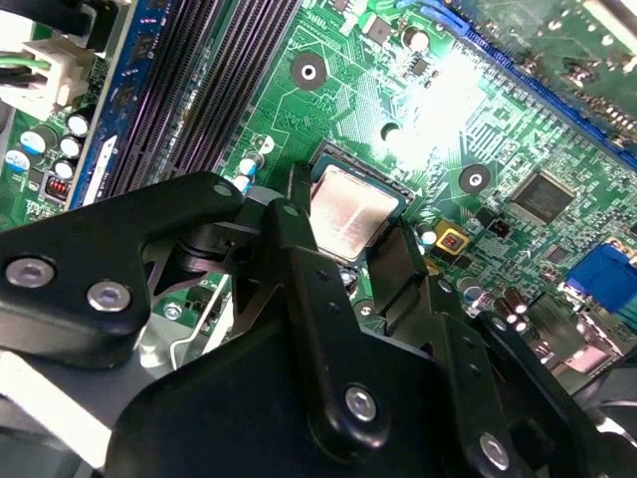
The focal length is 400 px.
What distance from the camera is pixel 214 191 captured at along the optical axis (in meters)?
0.105

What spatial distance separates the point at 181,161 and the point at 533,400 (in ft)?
0.432

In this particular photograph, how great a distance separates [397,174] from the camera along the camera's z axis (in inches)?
5.93

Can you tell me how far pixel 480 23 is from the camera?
106 mm

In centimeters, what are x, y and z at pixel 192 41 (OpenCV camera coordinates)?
(-3.9, -6.1, 12.3)

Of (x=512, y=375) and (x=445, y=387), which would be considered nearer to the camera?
(x=445, y=387)

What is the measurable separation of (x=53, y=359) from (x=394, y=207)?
0.118m

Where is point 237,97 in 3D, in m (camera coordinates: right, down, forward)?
(-0.027, -0.048, 0.134)

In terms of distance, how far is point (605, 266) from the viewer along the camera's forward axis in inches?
6.44

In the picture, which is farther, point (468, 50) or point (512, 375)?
point (468, 50)

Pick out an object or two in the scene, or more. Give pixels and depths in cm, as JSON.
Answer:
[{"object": "chip", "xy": [353, 213], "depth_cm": 15.0}]

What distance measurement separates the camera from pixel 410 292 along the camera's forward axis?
12.6 centimetres

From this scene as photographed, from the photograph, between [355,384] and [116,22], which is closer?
[355,384]

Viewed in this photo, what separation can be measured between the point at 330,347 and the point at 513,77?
0.113 metres

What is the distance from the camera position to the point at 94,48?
0.360 ft

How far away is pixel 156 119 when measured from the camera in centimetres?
13.3

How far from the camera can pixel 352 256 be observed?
161 mm

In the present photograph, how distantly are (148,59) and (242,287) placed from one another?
0.247ft
